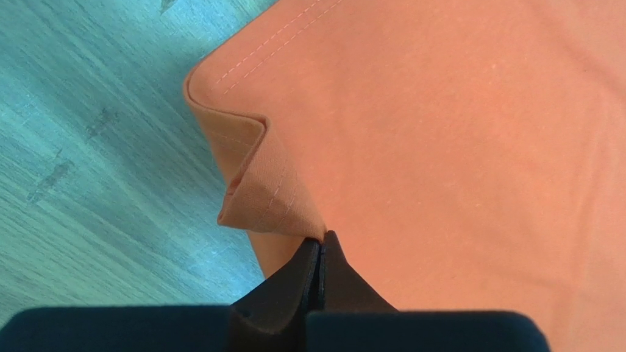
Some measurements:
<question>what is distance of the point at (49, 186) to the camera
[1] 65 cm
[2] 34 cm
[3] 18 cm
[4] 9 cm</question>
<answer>[3]</answer>
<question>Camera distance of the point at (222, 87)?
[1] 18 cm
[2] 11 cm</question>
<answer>[1]</answer>
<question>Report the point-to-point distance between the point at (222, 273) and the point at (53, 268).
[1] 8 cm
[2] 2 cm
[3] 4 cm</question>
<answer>[1]</answer>
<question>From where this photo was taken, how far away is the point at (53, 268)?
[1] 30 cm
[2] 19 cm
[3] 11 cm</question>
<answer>[2]</answer>
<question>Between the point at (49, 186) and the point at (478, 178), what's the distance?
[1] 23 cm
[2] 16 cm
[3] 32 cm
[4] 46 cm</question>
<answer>[1]</answer>
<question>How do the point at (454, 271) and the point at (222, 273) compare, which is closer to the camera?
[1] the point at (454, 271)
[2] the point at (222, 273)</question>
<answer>[2]</answer>
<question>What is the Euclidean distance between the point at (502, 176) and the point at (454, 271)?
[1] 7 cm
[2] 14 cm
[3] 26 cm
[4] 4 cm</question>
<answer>[1]</answer>
